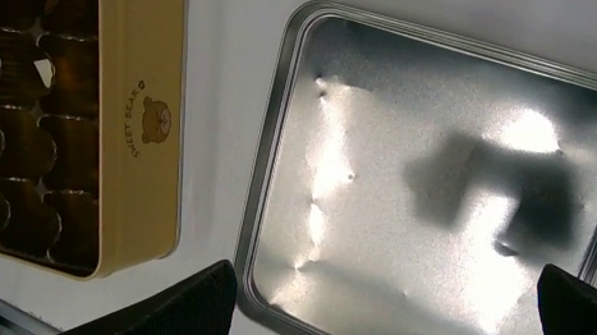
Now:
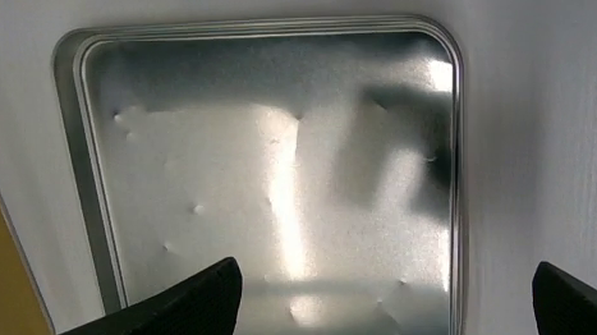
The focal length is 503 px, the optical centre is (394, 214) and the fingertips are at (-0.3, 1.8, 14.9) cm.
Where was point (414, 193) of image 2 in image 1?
[547, 233]
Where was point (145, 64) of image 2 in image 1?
[361, 45]
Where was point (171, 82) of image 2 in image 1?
[379, 68]
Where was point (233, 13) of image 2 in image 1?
[458, 29]
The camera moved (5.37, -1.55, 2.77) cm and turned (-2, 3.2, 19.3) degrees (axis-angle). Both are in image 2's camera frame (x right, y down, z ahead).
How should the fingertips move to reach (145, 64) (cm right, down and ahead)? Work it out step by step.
Match in image 1: (361, 45)
Lens distortion: small
Corrected for the turn = (361, 45) rotated by (2, -3.2, -19.3) degrees = (274, 50)
Disparity in x = 274 - 145 = 129 px
Pixels from centre = 274 - 394 = -120 px
Depth = (focal length · move right - pixels from centre · move ahead) / disparity = (503 · 5.37 - (-120) · 2.77) / 129 = (2701.11 - (-332.4)) / 129 = 3033.51 / 129 = 23.5 cm
Right of the camera ≈ -11.8 cm
Down from the camera ≈ -7.1 cm
Offset = (right, down, depth) - fingertips = (-11.8, -7.1, 23.5) - (-0.3, 1.8, 14.9) = (-11.5, -8.9, 8.6) cm
Between the fingers? no
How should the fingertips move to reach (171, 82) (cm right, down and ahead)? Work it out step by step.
Match in image 1: (379, 68)
Lens distortion: small
Corrected for the turn = (379, 68) rotated by (2, -3.2, -19.3) degrees = (300, 66)
Disparity in x = 300 - 171 = 129 px
Pixels from centre = 300 - 394 = -94 px
Depth = (focal length · move right - pixels from centre · move ahead) / disparity = (503 · 5.37 - (-94) · 2.77) / 129 = (2701.11 - (-260.38)) / 129 = 2961.49 / 129 = 23.0 cm
Right of the camera = (x - centre x) · depth / focal length = (171 - 394) · 23.0 / 503 = -10.2 cm
Down from the camera = (y - centre y) · depth / focal length = (82 - 214) · 23.0 / 503 = -6.0 cm
Offset = (right, down, depth) - fingertips = (-10.2, -6.0, 23.0) - (-0.3, 1.8, 14.9) = (-9.9, -7.8, 8.1) cm
Between the fingers? no
